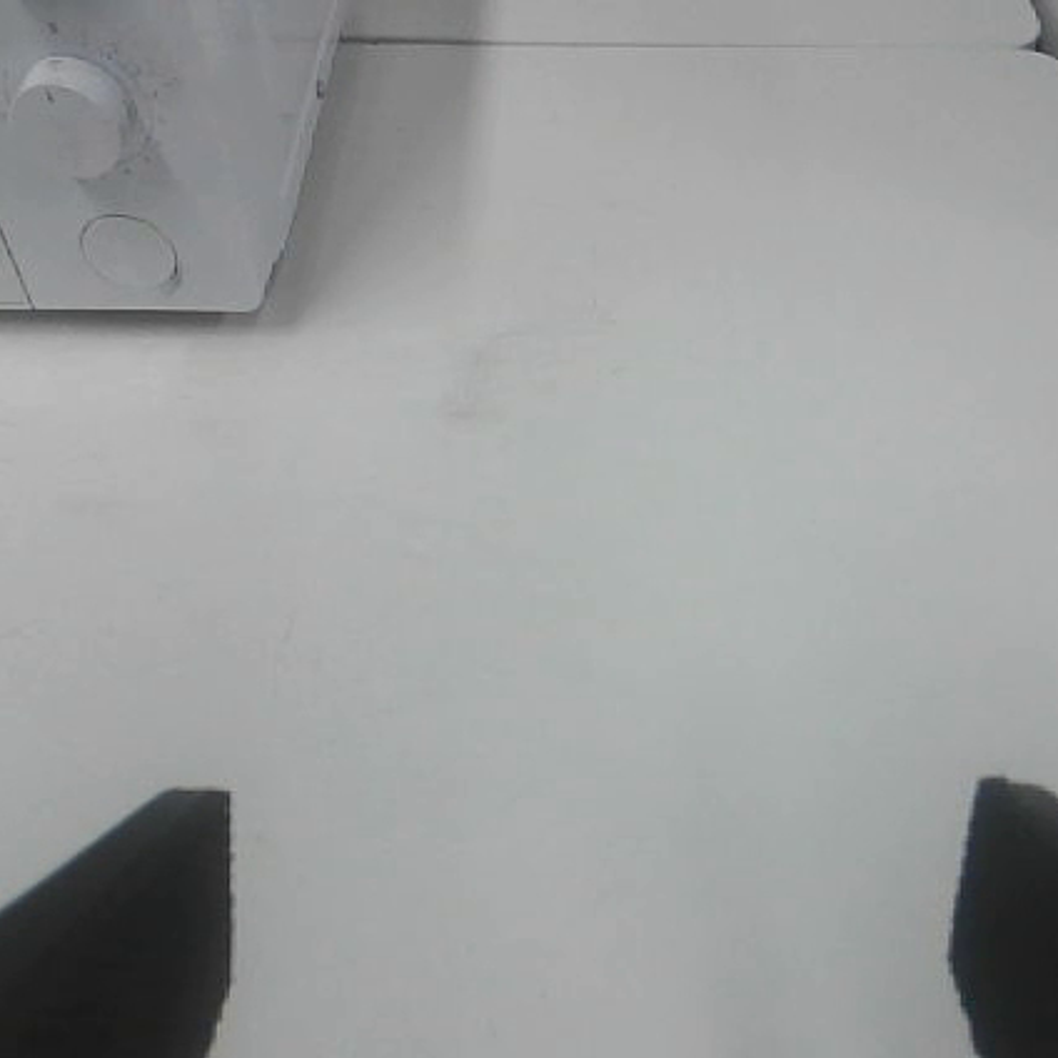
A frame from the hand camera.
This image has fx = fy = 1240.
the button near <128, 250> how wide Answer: approximately 0.034 meters
